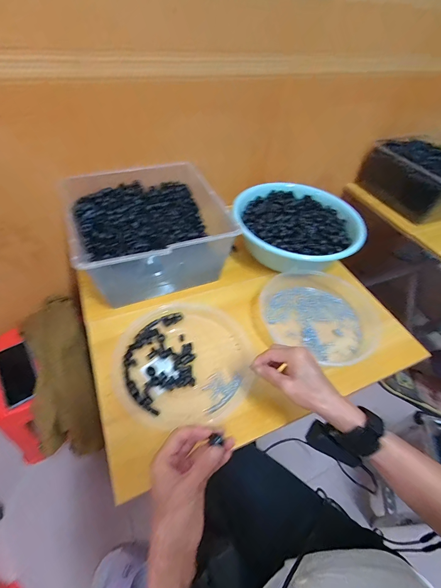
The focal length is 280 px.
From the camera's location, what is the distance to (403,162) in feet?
2.620

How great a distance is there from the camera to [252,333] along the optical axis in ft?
1.796

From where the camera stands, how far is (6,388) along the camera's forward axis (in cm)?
65.7

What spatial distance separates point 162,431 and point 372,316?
18.13 inches

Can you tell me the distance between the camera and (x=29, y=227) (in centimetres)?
66.4

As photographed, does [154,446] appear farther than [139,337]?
No

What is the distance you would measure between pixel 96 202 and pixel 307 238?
1.525ft

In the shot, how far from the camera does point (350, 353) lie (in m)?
0.538

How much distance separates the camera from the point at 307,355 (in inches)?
14.82

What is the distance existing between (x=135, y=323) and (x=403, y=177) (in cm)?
87.0

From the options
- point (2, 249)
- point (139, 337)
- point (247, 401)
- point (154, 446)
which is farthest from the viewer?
point (2, 249)

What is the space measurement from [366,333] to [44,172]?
75.9 centimetres

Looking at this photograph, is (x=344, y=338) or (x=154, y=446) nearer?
(x=154, y=446)

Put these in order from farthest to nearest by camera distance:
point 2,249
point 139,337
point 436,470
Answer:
point 2,249, point 139,337, point 436,470

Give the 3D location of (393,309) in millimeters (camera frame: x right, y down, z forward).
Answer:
(768, 71, 1263)

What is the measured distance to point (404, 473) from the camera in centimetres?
31.8

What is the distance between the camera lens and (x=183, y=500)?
283mm

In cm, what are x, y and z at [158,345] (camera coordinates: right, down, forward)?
(-11.2, 9.3, 50.9)

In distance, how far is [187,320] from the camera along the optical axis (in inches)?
21.62

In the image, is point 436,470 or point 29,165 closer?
point 436,470

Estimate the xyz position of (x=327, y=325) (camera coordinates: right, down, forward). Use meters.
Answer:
(0.215, 0.063, 0.572)

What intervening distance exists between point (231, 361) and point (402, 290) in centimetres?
96.9

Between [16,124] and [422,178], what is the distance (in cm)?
97.9
